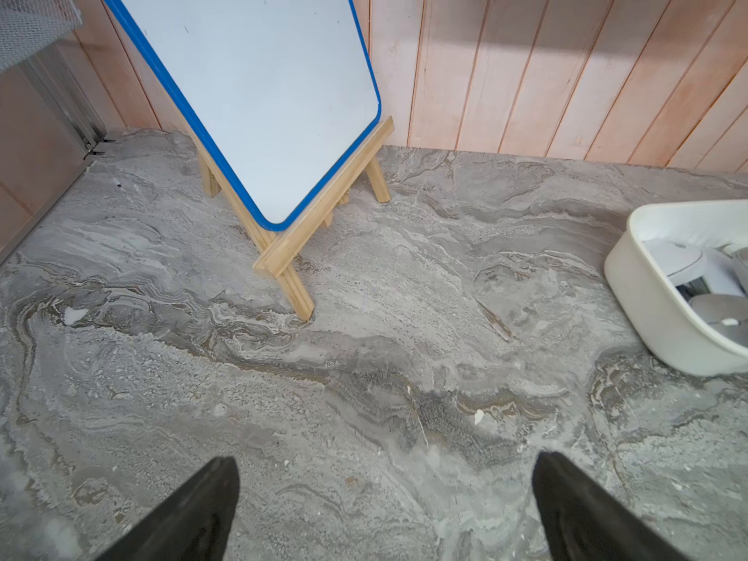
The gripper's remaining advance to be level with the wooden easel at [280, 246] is 16 centimeters.
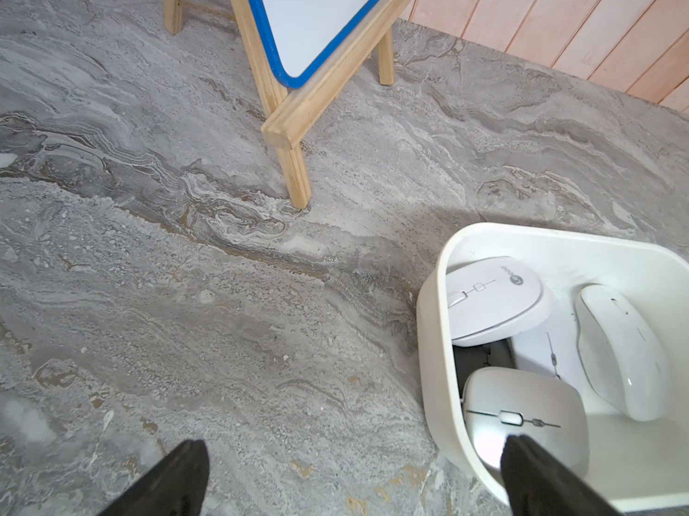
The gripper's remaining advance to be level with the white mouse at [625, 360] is 13 centimeters.
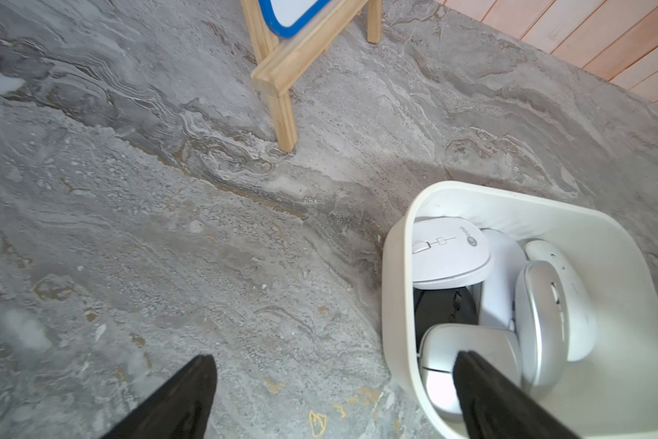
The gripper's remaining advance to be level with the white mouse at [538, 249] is 15 centimeters.
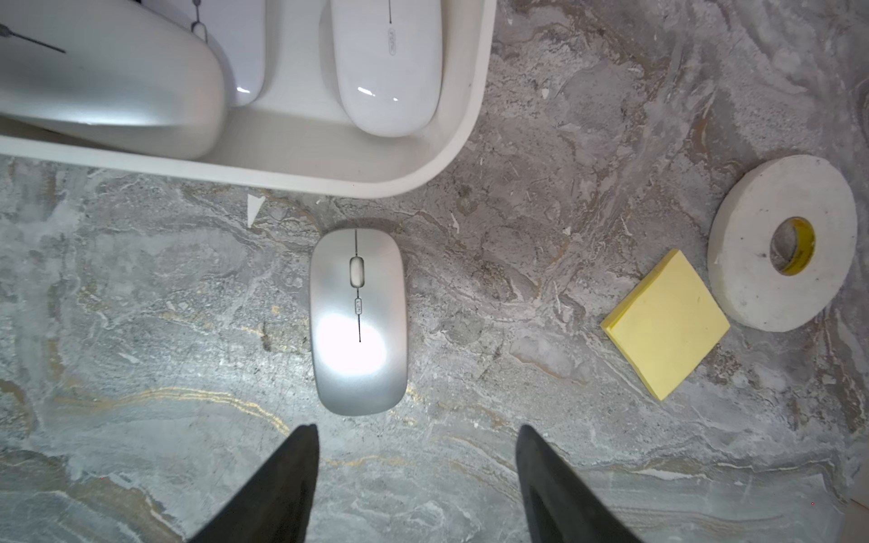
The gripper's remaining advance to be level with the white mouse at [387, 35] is 12 centimeters.
